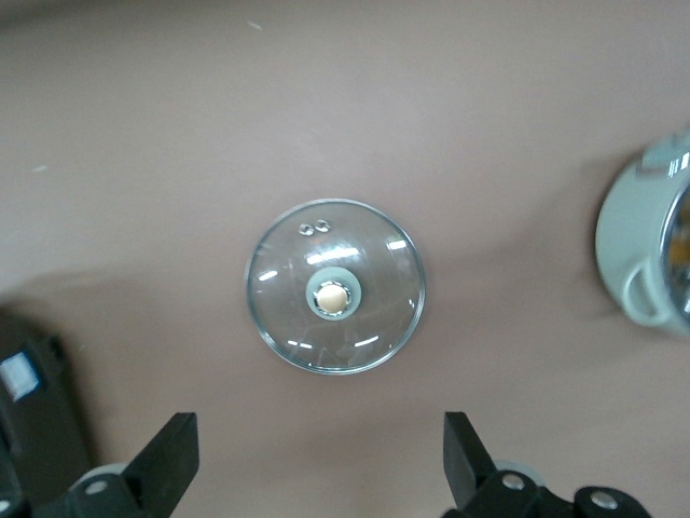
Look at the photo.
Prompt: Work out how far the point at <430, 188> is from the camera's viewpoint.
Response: 53.9 centimetres

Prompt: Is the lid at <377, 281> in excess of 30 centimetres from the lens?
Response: Yes

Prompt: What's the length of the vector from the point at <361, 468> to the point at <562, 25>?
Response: 64.4 centimetres

